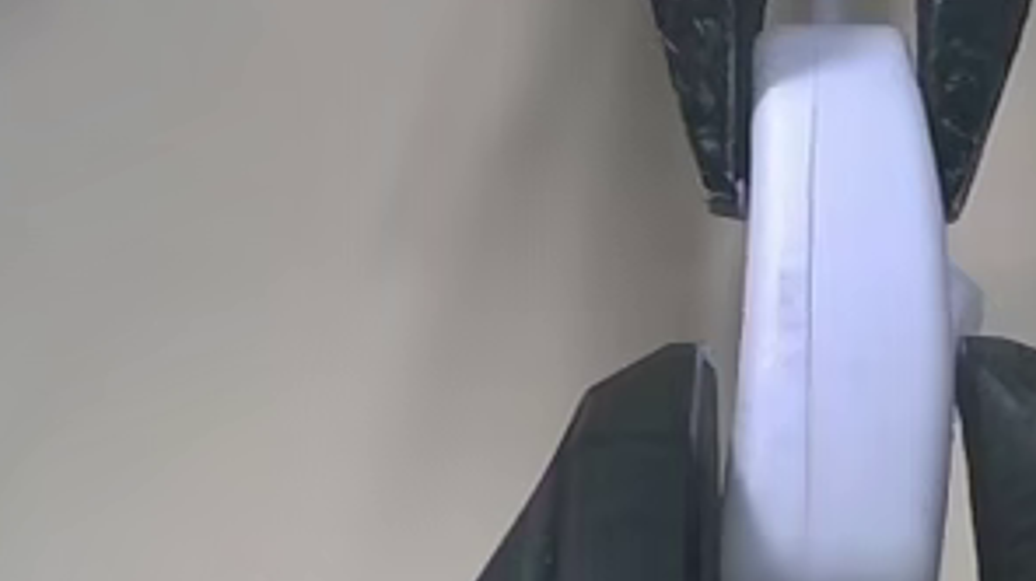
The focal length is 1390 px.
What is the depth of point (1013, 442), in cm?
8.2
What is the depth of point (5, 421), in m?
0.212
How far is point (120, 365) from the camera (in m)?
0.216
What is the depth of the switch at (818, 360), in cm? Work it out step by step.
Real span ≈ 1.4 cm
Opposite edges: (741, 355), (954, 371)
Span in pixels = √((954 − 741)² + (371 − 355)²) = 214 px
Distance from the camera = focal length × real span / span in pixels = 1390 × 1.4 / 214 = 9.1 cm
